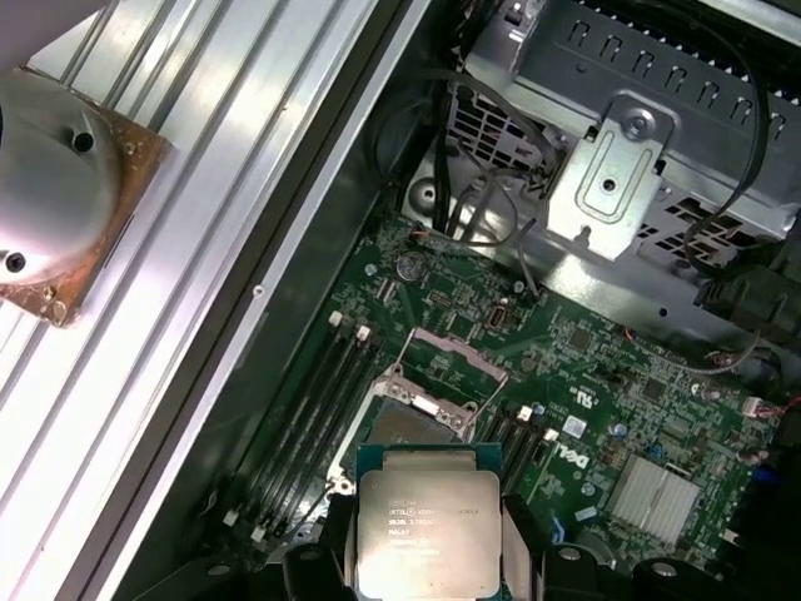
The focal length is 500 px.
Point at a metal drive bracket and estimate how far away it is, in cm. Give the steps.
Location: (610, 180)
Edge pixels: (580, 241), (648, 105)
Apparent size = √((648 - 580)² + (241 - 105)²) = 152 px
Real size ≈ 8.2 cm
Distance from the camera = focal length × real size / apparent size = 500 × 8.2 / 152 = 27.0 cm
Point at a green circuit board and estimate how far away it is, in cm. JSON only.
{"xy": [577, 372], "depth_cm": 33.0}
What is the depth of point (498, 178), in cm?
35.1
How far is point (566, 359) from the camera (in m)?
0.331
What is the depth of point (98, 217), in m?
0.341
